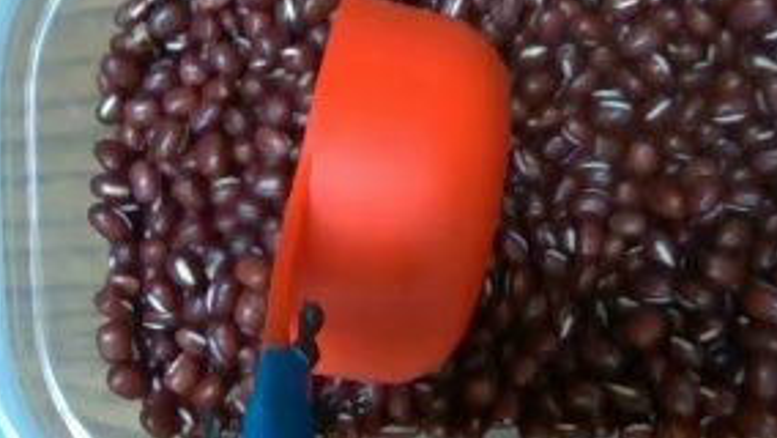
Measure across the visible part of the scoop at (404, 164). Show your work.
True size ≈ 5.7 cm
Edge pixels: (353, 376), (441, 17)
Size in pixels = √((441 - 353)² + (376 - 17)²) = 370 px
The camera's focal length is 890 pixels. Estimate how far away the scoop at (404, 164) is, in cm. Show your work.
Depth = focal length · true size / size in pixels = 890 · 5.7 / 370 = 13.7 cm
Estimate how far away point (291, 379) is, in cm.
8.8
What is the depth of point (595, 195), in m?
0.155
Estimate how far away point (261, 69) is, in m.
0.159
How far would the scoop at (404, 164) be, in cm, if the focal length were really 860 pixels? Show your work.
Depth = focal length · true size / size in pixels = 860 · 5.7 / 370 = 13.2 cm
